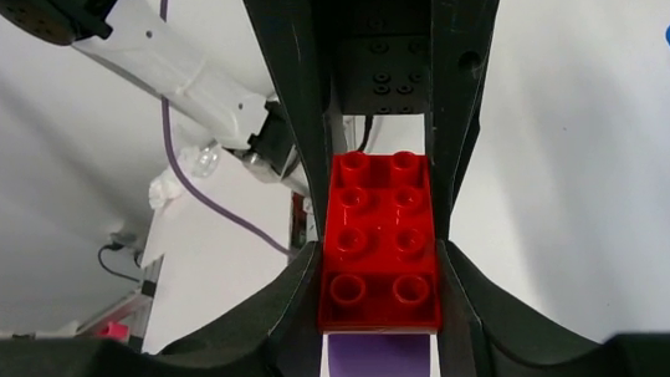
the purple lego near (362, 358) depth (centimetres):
13.3
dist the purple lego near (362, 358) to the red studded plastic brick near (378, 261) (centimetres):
2.7
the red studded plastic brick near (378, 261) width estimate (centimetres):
3.0
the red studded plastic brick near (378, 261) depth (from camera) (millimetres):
131
